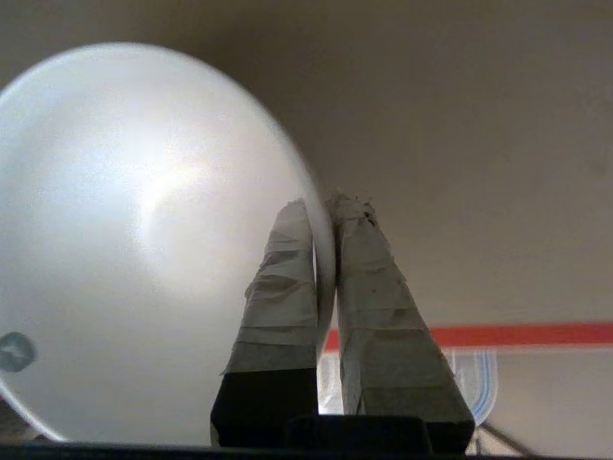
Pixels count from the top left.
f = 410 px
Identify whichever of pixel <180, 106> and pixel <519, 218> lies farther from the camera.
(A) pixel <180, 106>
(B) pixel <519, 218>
B
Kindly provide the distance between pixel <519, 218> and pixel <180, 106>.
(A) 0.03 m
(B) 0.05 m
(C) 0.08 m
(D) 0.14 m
D
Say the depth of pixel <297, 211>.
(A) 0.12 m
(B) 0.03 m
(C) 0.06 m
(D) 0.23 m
A
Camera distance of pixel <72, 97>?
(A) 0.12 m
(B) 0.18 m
A
